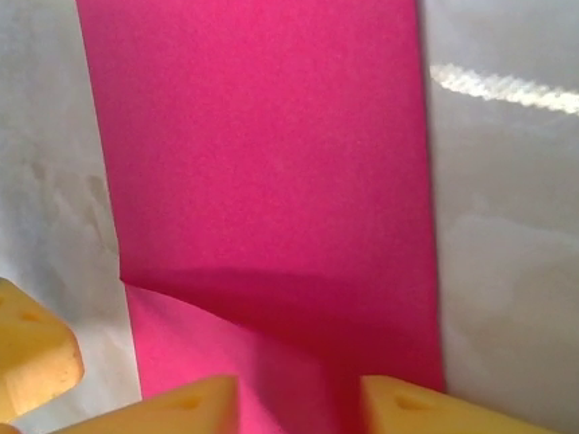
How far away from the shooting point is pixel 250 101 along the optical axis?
0.328 ft

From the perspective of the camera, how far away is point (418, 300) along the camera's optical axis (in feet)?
0.275

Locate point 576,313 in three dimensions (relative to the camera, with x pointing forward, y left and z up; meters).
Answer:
(0.068, -0.038, -0.013)

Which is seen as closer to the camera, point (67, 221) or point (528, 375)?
point (528, 375)

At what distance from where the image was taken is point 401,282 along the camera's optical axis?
0.085m

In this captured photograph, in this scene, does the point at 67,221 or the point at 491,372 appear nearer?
the point at 491,372

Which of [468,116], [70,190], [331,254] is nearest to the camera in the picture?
[468,116]

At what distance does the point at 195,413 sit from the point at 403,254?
39 millimetres

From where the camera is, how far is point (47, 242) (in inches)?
6.76

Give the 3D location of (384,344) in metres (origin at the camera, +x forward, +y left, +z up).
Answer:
(0.090, -0.016, -0.022)

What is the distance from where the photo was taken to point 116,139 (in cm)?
13.3

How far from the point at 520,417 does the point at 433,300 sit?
20 millimetres

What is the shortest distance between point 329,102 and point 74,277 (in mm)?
111

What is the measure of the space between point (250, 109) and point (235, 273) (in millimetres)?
35

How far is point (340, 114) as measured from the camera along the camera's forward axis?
0.087 m

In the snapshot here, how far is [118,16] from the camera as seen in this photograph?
12.3cm

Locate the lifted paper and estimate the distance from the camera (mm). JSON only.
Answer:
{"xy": [257, 74], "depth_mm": 97}

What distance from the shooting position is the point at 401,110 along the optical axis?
0.080 meters
